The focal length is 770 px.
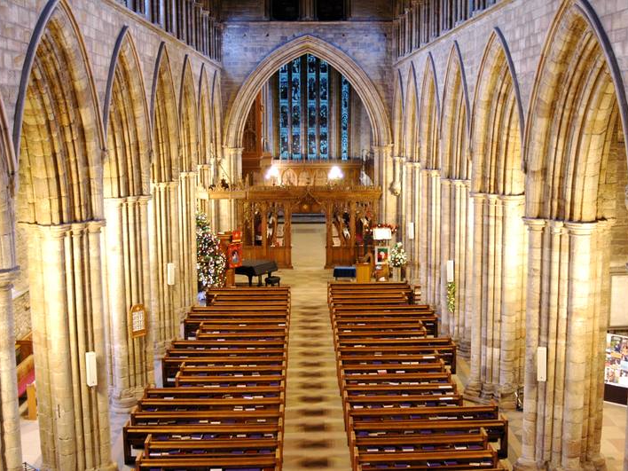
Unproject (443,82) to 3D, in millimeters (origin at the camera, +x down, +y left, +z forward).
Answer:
(-3298, -2809, 16673)

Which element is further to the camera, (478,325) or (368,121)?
(368,121)

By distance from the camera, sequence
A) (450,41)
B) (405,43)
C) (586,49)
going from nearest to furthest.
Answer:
(586,49)
(450,41)
(405,43)

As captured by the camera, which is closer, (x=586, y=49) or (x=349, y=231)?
(x=586, y=49)

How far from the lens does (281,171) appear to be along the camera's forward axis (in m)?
34.9

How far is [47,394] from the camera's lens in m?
10.0

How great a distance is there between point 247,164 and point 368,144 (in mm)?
6457

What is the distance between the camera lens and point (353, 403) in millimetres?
11015

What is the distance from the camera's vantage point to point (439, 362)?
41.8 ft

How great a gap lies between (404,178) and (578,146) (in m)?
13.9

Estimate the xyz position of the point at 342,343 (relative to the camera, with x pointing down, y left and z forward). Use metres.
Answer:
(1.96, -0.52, 14.02)

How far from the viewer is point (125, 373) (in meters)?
13.3

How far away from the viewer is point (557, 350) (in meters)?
10.1

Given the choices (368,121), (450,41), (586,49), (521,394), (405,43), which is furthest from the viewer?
(368,121)

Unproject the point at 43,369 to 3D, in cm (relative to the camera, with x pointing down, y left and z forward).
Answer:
(172, 348, 1001)

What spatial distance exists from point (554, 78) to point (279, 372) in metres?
6.31

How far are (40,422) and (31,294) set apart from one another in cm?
169

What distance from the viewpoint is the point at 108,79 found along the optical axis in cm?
1130

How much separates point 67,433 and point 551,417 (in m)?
6.31

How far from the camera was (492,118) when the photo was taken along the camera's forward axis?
13.1m

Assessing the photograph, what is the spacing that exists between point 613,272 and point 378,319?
15.1ft

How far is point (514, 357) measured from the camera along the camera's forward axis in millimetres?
12547

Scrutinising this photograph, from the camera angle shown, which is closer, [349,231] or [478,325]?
[478,325]
